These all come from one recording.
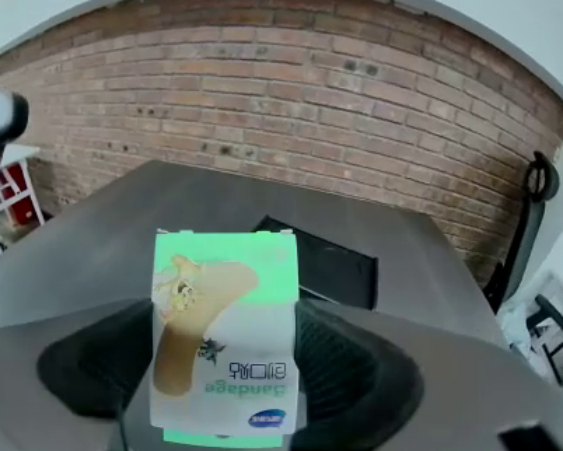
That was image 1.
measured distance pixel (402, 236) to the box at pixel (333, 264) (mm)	392
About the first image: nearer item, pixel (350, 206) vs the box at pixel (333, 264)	box at pixel (333, 264)
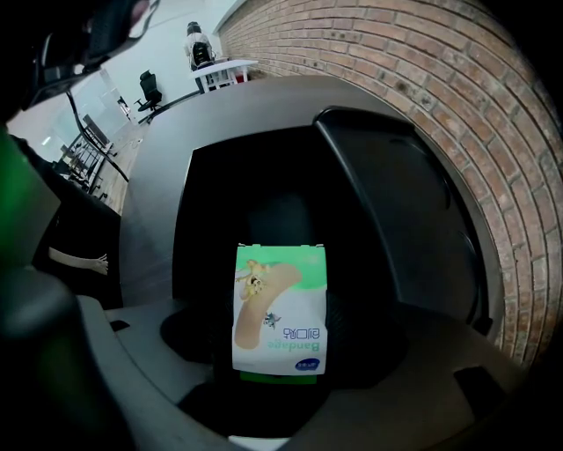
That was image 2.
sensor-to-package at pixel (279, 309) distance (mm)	86
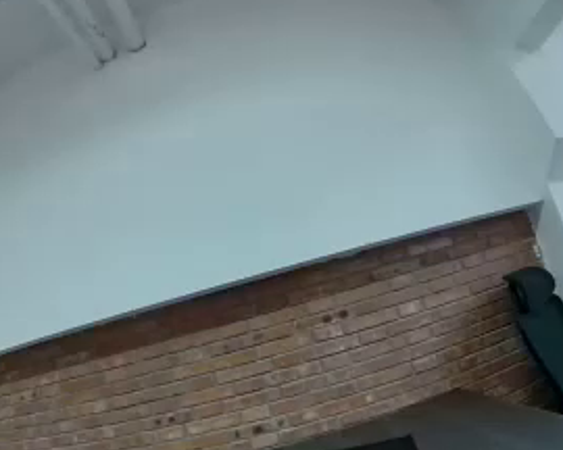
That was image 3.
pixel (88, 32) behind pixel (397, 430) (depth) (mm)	467
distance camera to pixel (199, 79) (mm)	1444
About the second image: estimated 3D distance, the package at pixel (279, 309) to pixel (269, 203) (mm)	104
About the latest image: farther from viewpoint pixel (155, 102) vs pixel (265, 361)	pixel (155, 102)
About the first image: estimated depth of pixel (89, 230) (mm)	382
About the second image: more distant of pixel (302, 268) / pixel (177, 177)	pixel (177, 177)
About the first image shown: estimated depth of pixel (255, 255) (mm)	98
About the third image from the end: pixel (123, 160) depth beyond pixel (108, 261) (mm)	460
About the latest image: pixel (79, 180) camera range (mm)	1278
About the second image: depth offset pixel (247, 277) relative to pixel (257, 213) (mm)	-47
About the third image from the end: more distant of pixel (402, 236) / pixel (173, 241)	pixel (402, 236)
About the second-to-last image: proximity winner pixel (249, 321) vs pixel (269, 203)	pixel (249, 321)
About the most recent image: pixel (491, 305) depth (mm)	1222
